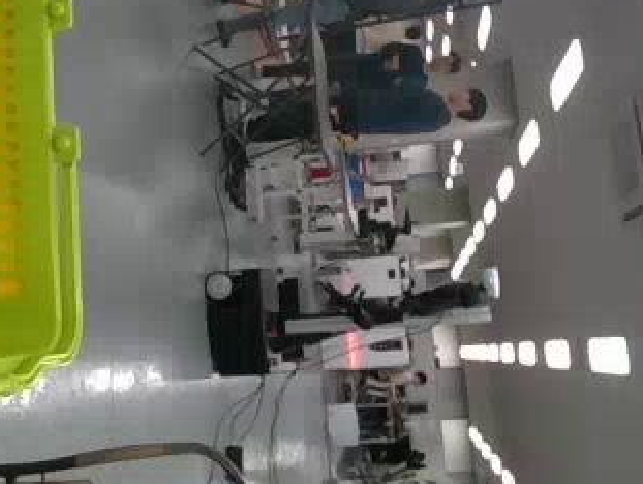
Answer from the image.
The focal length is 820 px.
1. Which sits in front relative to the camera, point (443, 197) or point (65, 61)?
It's point (65, 61).
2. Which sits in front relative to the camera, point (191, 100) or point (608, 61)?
It's point (191, 100).
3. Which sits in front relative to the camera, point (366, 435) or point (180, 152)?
It's point (180, 152).
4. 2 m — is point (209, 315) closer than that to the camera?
nope
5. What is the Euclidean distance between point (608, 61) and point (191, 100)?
Roughly 2.89 m in a straight line.
